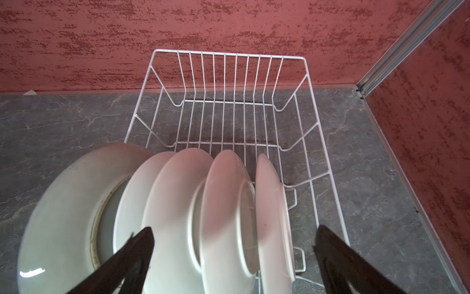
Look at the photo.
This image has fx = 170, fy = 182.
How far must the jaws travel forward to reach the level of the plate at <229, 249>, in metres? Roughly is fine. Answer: The plate at <229, 249> is 0.04 m ahead.
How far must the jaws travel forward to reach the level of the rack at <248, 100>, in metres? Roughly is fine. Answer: The rack at <248, 100> is 0.39 m ahead.
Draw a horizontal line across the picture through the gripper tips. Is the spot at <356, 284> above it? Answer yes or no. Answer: No.
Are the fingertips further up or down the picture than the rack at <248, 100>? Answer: The fingertips are further down in the picture.
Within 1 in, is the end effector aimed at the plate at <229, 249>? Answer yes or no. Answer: no
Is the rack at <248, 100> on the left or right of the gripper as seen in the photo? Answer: Right for the rack at <248, 100>.
